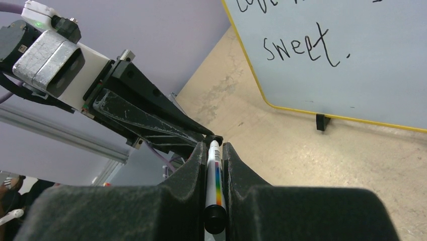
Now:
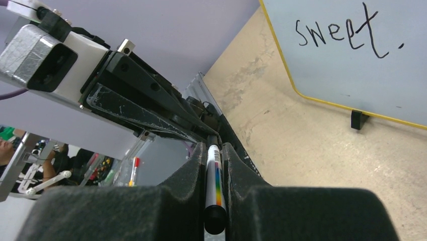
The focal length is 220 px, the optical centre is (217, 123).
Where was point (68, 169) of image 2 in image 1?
[19, 207]
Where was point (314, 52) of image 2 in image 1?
[280, 65]
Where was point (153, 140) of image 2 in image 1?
[125, 163]
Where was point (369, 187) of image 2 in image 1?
[338, 179]
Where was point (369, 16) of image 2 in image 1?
[322, 33]
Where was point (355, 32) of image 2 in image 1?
[312, 46]
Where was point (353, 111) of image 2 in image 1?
[317, 115]
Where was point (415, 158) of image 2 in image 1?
[370, 150]
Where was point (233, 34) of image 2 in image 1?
[203, 57]
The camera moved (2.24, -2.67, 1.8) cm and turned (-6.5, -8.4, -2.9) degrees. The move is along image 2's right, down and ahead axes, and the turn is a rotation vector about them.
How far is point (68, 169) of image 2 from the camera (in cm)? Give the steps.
Same point in image 1: (19, 207)
Lens distortion: small
With the camera's turn undone = (19, 207) rotated by (6.5, 8.4, 2.9) degrees = (73, 164)
Parallax in x = 73 - 68 = 5 px, too small to triangulate
Estimated depth ≈ 163.1 cm
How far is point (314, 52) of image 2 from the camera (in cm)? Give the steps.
Same point in image 1: (280, 65)
Lens distortion: small
With the camera's turn undone = (280, 65) rotated by (6.5, 8.4, 2.9) degrees = (324, 38)
Parallax in y = 38 - 52 = -14 px
Pixels from centre = 38 - 123 = -85 px
Depth = (focal length * move down - pixels from centre * move ahead) / parallax = (220 * (-2.67) - (-85) * 1.8) / (-14) = (-587.4 - (-153)) / (-14) = -434.4 / (-14) = 31.0 cm
